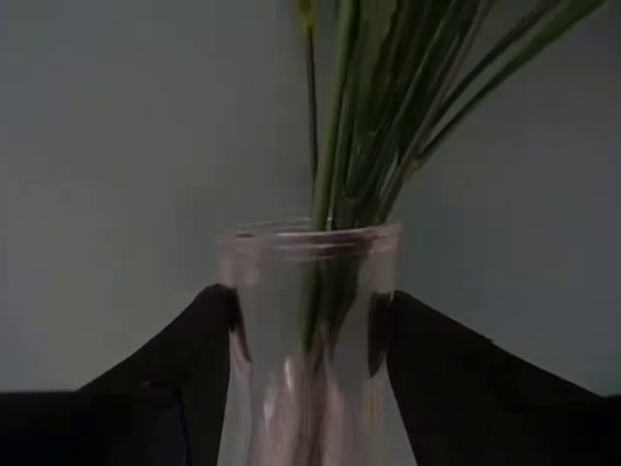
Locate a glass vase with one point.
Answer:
(308, 343)

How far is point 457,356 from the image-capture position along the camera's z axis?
71 millimetres

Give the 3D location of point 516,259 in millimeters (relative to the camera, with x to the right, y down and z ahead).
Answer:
(60, 8, 126)

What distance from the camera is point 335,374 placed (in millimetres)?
101

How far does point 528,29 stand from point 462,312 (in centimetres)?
8.0

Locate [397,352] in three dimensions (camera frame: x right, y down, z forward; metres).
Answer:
(0.019, 0.026, 0.094)

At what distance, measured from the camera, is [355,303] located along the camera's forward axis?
10.0cm

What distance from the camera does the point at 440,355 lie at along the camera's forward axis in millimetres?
75

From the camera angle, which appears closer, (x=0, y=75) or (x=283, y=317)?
(x=283, y=317)

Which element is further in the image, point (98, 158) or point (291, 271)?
point (98, 158)

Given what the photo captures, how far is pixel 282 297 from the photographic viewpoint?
98 mm

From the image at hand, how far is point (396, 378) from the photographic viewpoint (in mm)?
94

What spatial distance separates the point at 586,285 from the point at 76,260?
15.7cm

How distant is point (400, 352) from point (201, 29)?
0.10 metres

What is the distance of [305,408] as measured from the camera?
10.1 centimetres

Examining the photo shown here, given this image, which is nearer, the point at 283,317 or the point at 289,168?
the point at 283,317

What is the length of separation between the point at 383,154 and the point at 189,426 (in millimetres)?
79

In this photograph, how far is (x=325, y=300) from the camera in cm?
9.8
